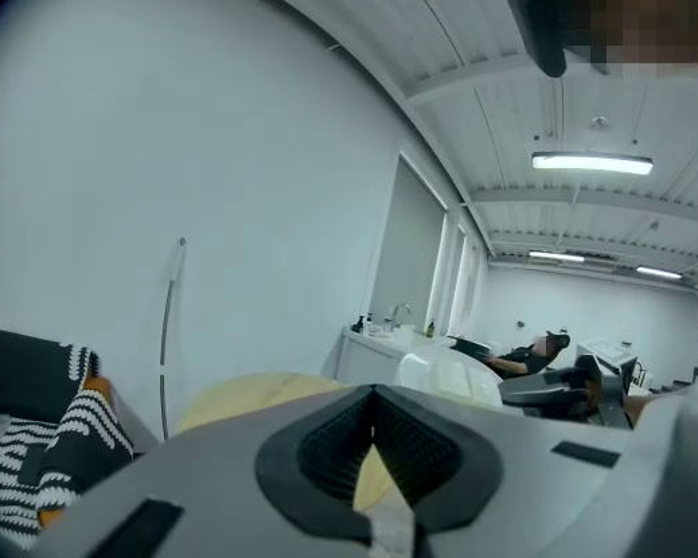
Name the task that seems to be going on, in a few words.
Gripping a thin, pale item

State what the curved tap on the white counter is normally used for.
It is used to dispense water for washing or filling things.

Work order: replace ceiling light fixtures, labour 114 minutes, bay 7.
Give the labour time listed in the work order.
114 minutes

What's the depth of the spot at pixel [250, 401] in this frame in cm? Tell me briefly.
Roughly 50.5 centimetres from the viewpoint.

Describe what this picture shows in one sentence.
A wide-angle view from a gripper shows a bright white room with ceiling lights, a counter with a sink tap, a patterned black-and-white textile on the left, and a person in dark clothing in the background.

